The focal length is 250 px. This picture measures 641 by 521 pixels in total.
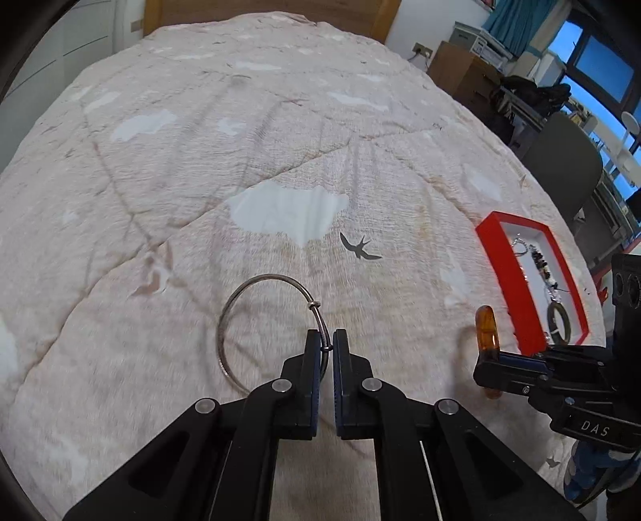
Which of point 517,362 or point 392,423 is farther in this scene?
point 517,362

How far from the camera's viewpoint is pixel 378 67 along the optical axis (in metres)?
0.67

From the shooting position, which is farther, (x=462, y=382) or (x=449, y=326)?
(x=449, y=326)

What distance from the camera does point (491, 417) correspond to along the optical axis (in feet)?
0.50

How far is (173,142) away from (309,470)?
1.057ft

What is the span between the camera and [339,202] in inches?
8.42

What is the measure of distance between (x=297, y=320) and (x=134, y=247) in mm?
132

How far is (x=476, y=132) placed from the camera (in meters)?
0.55

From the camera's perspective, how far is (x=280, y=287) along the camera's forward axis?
0.535 feet

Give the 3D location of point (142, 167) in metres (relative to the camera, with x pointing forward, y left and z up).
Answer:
(0.181, 0.185, 0.107)

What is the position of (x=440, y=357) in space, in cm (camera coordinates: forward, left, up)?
(16.9, -8.9, -6.5)

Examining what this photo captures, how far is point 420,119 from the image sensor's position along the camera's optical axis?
44.7 cm

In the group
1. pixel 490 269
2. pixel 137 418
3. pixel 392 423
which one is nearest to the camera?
pixel 392 423

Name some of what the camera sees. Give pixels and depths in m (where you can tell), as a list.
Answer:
- chair (569, 172)
- thin silver bangle (240, 297)
- pink quilt (200, 160): 0.200 m
- red box (505, 273): 0.226 m
- amber bangle (486, 325)

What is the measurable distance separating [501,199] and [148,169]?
51.5cm

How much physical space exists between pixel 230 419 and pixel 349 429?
38 mm

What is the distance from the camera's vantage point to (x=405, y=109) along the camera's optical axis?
0.45m

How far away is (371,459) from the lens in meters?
0.13
